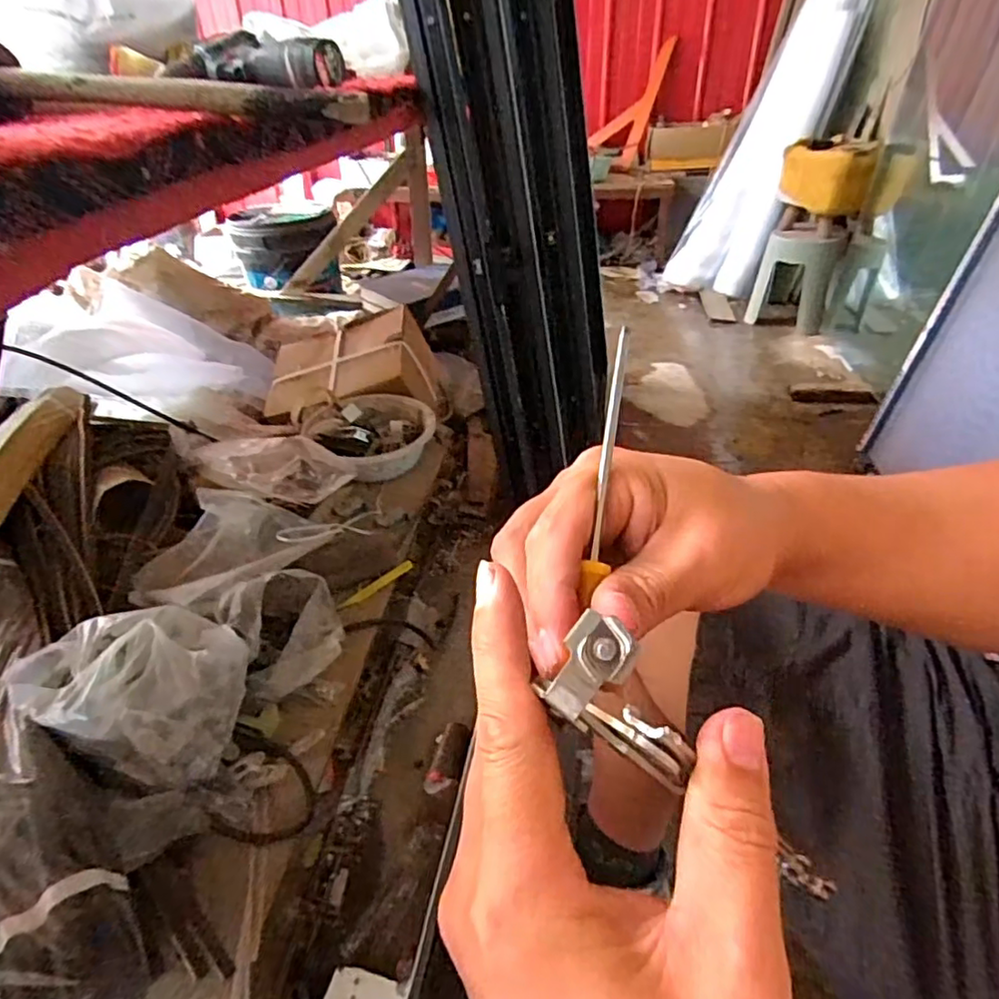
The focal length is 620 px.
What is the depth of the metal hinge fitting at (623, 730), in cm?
17.7
